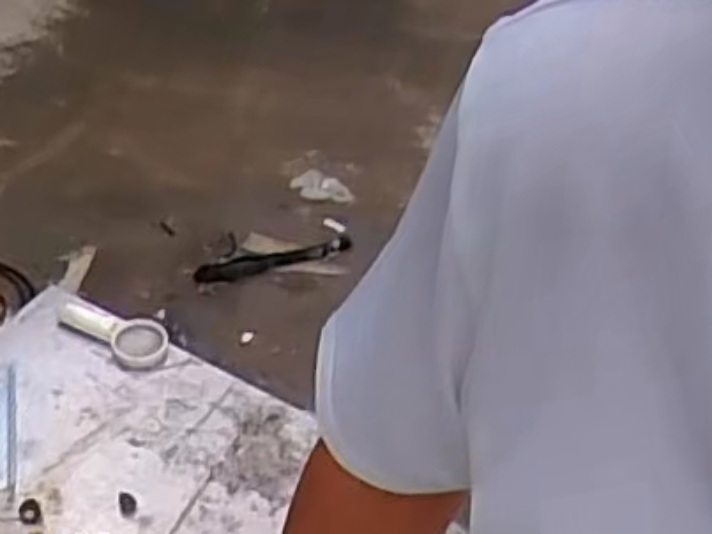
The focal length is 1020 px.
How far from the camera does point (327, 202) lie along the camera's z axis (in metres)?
2.627

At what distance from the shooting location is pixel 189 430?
1.245m

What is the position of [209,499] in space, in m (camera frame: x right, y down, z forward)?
(-0.170, 0.269, 1.170)

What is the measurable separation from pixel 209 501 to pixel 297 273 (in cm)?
131.3

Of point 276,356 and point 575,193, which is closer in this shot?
point 575,193

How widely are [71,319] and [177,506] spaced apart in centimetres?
32.4

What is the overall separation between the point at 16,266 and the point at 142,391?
1.236 metres

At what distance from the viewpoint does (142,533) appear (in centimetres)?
112.7

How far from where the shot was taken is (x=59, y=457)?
1187 mm

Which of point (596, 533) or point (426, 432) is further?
point (426, 432)

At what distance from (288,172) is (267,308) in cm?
65.4

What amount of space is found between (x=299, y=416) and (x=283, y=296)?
3.628ft

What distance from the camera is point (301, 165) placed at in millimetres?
2869

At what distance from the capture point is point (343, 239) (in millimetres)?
2536

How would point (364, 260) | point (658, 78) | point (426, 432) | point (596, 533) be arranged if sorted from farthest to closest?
point (364, 260) > point (426, 432) > point (596, 533) > point (658, 78)

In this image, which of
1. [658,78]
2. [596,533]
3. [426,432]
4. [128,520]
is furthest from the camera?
[128,520]

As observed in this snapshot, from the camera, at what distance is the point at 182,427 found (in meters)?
1.246

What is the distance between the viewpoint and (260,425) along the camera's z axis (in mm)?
1261

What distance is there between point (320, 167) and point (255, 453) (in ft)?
5.476

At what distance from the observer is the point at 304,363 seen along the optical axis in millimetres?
2182

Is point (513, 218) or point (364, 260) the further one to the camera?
point (364, 260)

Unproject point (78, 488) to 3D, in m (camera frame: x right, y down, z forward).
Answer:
(-0.319, 0.255, 1.162)

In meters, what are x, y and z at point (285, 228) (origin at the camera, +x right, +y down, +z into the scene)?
(-0.181, -0.097, 2.592)
